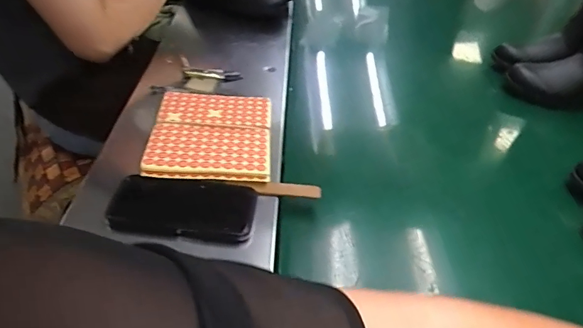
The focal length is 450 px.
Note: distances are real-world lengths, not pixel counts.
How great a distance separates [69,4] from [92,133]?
11.61 inches

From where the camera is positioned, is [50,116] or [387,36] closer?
[50,116]

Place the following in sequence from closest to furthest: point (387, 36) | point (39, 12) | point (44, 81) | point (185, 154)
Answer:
point (185, 154)
point (39, 12)
point (44, 81)
point (387, 36)

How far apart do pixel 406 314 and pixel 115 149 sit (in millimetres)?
935

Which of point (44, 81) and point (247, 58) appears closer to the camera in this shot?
point (44, 81)

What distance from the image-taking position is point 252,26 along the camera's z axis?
1.02 metres

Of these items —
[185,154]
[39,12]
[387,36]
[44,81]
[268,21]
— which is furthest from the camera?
[387,36]

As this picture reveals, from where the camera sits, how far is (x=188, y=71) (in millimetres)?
753

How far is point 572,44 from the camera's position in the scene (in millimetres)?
836

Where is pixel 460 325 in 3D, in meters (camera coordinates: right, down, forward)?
(0.099, 0.095, 0.264)

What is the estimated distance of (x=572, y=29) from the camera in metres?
0.82

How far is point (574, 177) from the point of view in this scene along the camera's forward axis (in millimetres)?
645

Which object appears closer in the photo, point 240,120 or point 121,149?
point 240,120

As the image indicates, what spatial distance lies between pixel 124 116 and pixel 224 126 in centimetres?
44.8

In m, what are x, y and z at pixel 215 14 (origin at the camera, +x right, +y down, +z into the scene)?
(-0.172, -0.339, 1.025)

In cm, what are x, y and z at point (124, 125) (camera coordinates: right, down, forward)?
(-37.3, -8.5, 100.8)

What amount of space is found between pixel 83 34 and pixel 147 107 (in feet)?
0.81

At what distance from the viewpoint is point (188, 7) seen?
3.421 feet

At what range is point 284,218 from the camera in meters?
0.58

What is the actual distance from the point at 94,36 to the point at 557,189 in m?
0.76

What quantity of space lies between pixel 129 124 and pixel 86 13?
0.34m

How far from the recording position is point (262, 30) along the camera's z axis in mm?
1030

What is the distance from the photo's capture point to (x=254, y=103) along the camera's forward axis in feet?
2.21
